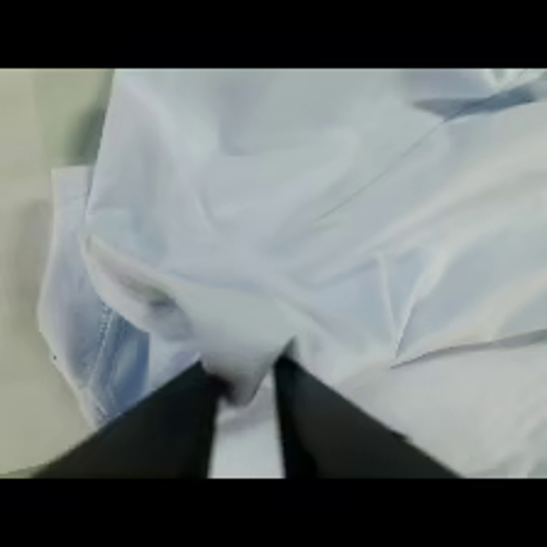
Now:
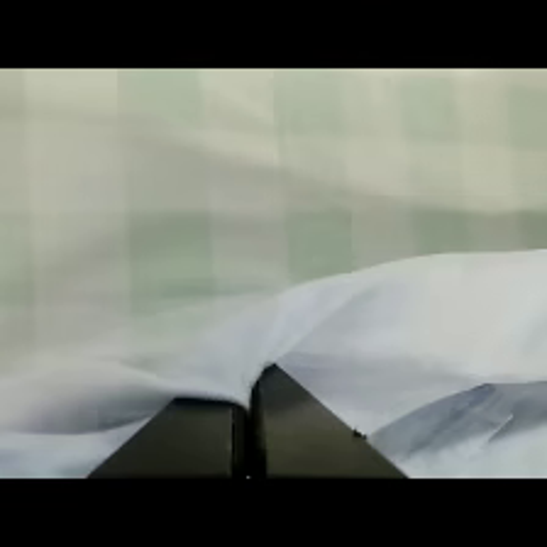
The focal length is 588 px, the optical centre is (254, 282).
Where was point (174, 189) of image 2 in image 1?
out of view
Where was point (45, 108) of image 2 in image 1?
out of view
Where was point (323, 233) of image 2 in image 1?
out of view
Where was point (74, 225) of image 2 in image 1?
out of view
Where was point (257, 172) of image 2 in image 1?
out of view
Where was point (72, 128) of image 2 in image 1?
out of view
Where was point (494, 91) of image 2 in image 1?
out of view
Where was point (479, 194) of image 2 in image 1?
out of view
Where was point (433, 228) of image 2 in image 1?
out of view
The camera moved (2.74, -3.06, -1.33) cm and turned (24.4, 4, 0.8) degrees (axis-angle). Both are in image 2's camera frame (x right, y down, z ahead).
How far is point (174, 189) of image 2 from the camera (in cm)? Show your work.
Same point in image 1: out of view, so can't triangulate
Depth ≈ 25.9 cm
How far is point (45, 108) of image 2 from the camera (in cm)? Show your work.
Same point in image 1: out of view, so can't triangulate
Depth ≈ 24.1 cm
